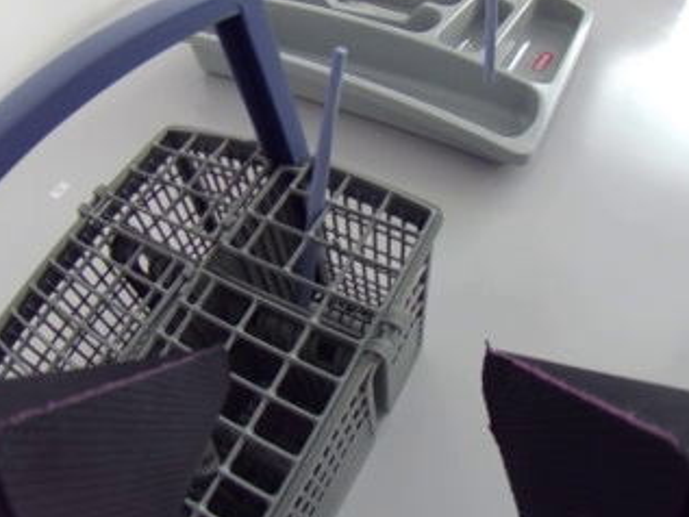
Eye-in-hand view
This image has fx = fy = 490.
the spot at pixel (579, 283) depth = 29.6cm
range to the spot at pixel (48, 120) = 10.5cm
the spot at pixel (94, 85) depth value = 11.2cm
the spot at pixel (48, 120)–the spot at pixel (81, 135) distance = 39.5cm
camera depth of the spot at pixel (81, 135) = 43.8cm
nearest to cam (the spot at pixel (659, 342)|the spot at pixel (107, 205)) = the spot at pixel (107, 205)
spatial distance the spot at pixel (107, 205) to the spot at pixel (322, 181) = 10.0cm
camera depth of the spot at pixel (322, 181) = 19.3cm
